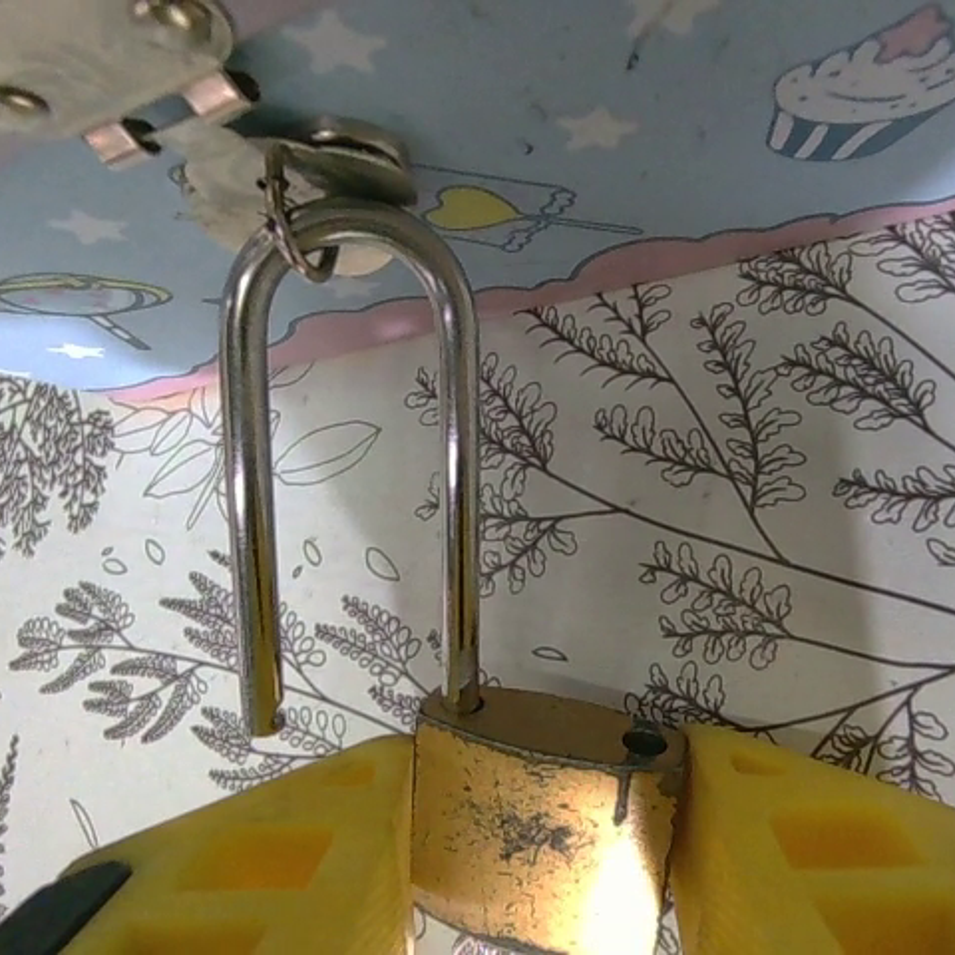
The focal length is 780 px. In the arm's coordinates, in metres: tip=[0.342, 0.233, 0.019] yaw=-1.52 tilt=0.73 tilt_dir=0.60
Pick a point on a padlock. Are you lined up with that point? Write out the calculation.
Padlock: at (540, 826)
Spot straight below the gripper: (550, 772)
Gap right in the image ≈ 0.003 m
Gap up in the image ≈ -0.003 m
Image right, in the arm's axes = (cos(yaw), sin(yaw)) = (cos(-1.52), sin(-1.52)) = (0.051, -0.999)
Image up, in the arm's axes = (-sin(yaw), cos(yaw)) = (0.999, 0.051)
Move = gap right × image right + gap up × image up = 0.003 × (0.051, -0.999) + (-0.003) × (0.999, 0.051) = (-0.003, -0.003) m
Target = tip + move = (0.342, 0.233) + (-0.003, -0.003) = (0.339, 0.230) m
Length of the move = √((-0.003)² + (-0.003)²) = 0.004 m
Lined up (within 0.02 m)? 0.004 < 0.02, so yes
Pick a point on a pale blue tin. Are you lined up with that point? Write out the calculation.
Pale blue tin: at (695, 120)
Spot straight below the gripper: (550, 772)
Gap right in the image ≈ 0.026 m
Gap up in the image ≈ 0.064 m
Image right, in the arm's axes = (cos(yaw), sin(yaw)) = (cos(-1.52), sin(-1.52)) = (0.051, -0.999)
Image up, in the arm's axes = (-sin(yaw), cos(yaw)) = (0.999, 0.051)
Move = gap right × image right + gap up × image up = 0.026 × (0.051, -0.999) + 0.064 × (0.999, 0.051) = (0.065, -0.023) m
Target = tip + move = (0.342, 0.233) + (0.065, -0.023) = (0.407, 0.210) m
Length of the move = √(0.065² + (-0.023)²) = 0.069 m
Lined up (within 0.02 m)? 0.069 ≥ 0.02, so no
